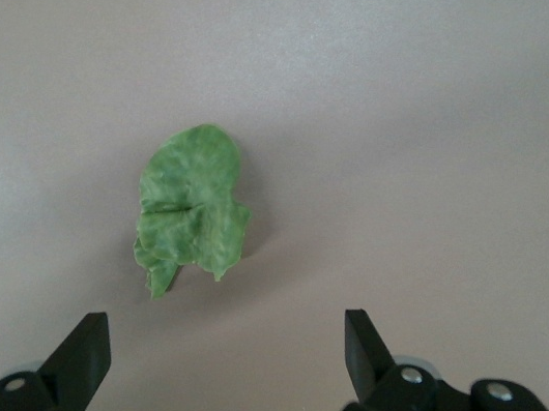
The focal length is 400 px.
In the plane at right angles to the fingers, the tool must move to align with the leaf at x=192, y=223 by 0.04 meters to the left and 0.00 meters up.
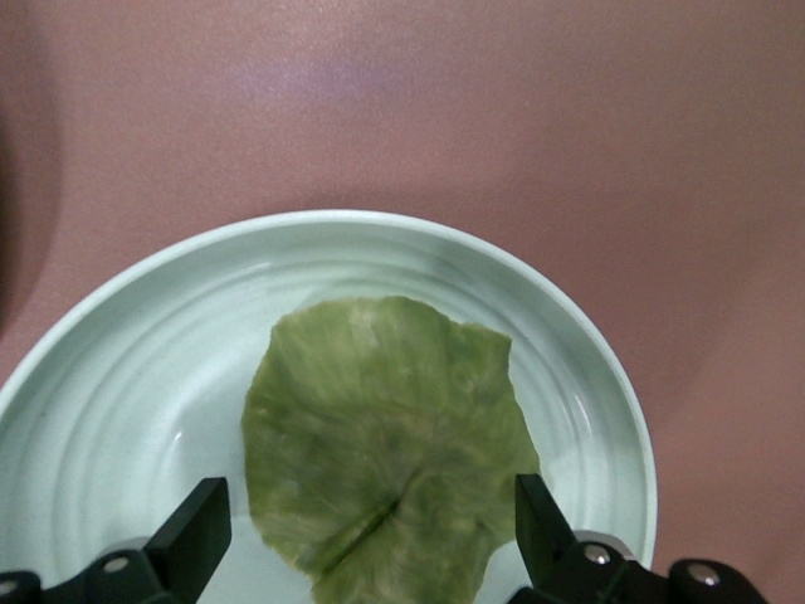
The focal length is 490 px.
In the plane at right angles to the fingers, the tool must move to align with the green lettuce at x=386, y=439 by 0.01 meters to the right and 0.02 meters up.
